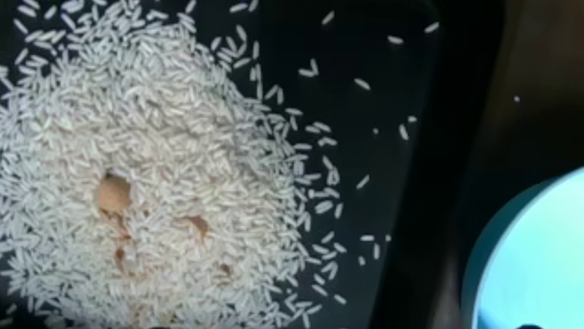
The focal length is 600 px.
Point (269, 238) is at a depth of 236 millimetres.
Point (364, 197) and point (269, 238) sit about 41 millimetres from each other.
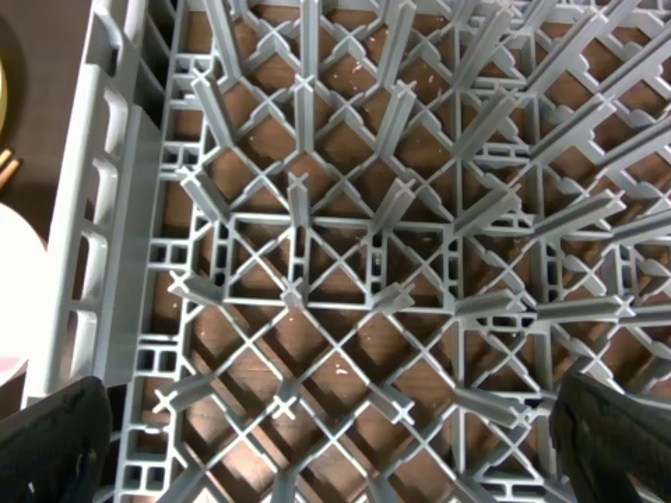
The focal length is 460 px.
Point (424, 175) is at a depth of 315 millimetres.
Point (213, 213) and point (111, 116) sit about 77 millimetres from each other.
